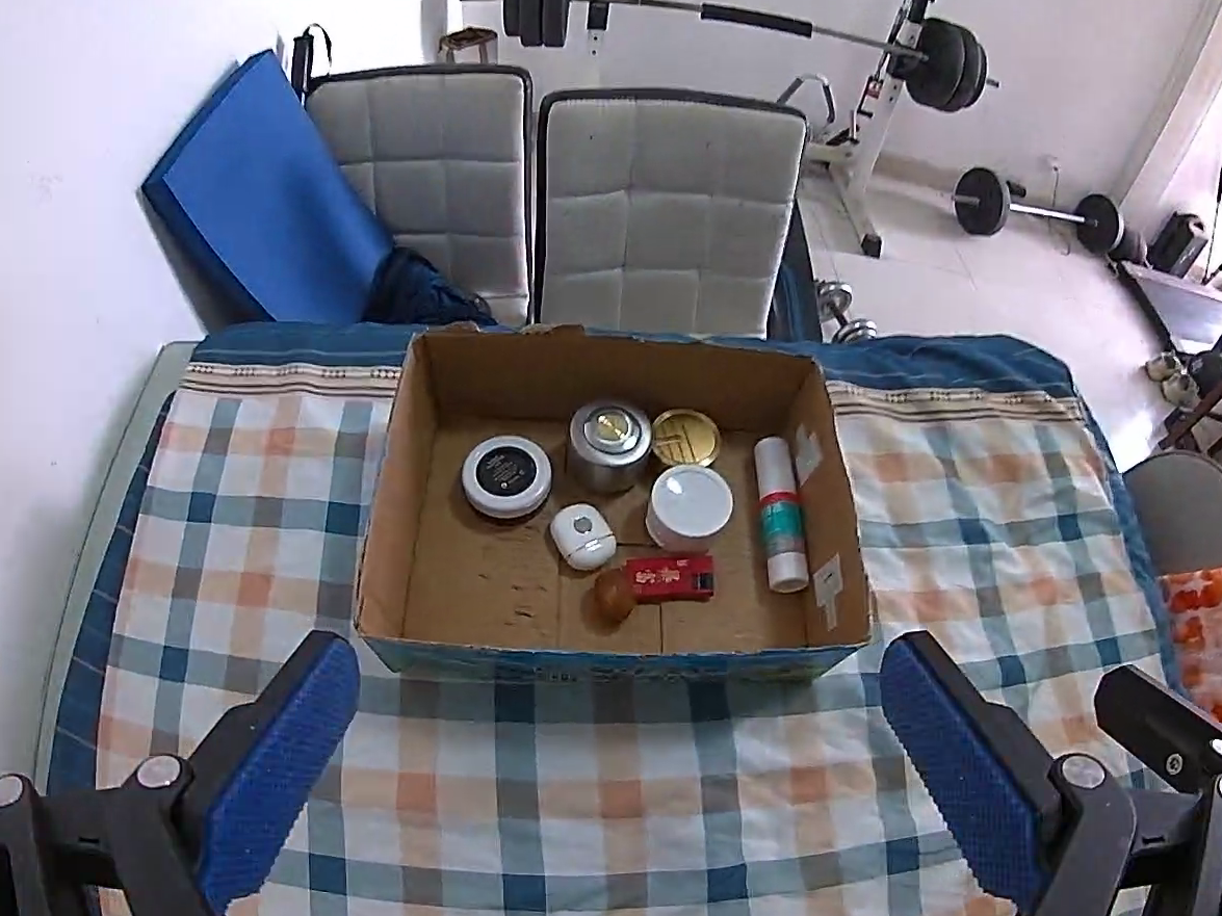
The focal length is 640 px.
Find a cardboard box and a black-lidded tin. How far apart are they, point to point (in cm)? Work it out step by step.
Cardboard box: at (394, 532), depth ≈ 44.4 cm
Black-lidded tin: at (505, 475), depth ≈ 51.6 cm
Gap across the image ≈ 8.2 cm
Depth gap = 51.6 - 44.4 = 7.2 cm
Distance = sqrt(gap across the image^2 + depth gap^2) = sqrt(8.2^2 + 7.2^2) = 10.9 cm
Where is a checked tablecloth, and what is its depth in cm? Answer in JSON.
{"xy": [613, 834], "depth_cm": 39.4}
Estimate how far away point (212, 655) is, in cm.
42.4
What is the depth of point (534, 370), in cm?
53.3
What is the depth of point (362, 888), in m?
0.35
